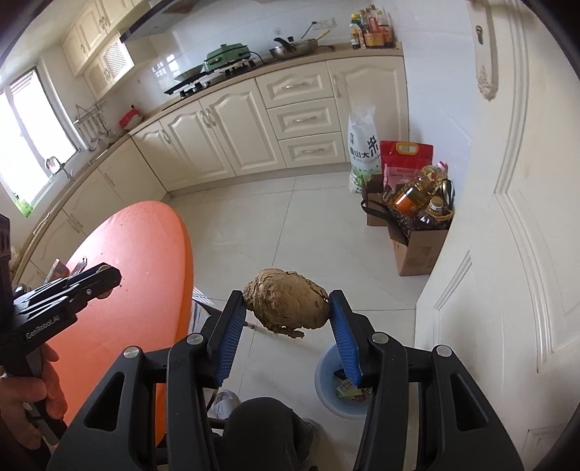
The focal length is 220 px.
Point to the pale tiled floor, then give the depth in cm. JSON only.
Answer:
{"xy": [254, 231], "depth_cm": 130.7}

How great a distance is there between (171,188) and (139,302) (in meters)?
1.945

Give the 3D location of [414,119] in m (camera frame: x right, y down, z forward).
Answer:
(0.685, -0.626, 0.906)

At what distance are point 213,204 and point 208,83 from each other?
90.0 cm

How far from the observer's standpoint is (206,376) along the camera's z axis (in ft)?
0.205

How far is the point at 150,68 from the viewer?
138.2cm

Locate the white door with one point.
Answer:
(508,253)

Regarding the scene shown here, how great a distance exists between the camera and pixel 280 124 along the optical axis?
1244 millimetres

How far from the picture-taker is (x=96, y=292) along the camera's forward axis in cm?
13.6

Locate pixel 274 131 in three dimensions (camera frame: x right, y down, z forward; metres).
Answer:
(-0.064, -0.669, 1.289)

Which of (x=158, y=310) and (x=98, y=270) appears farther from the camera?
(x=158, y=310)

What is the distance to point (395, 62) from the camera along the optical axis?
30.50 inches

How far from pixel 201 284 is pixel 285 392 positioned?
74.2 cm

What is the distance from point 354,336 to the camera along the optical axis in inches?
3.03

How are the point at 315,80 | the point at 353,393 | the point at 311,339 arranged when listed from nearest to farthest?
the point at 353,393
the point at 311,339
the point at 315,80

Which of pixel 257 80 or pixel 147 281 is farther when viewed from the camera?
pixel 257 80

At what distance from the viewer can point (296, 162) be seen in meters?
1.446

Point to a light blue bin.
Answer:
(326,384)

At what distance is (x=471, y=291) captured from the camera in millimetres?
300

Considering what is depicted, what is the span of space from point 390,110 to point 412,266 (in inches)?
33.78
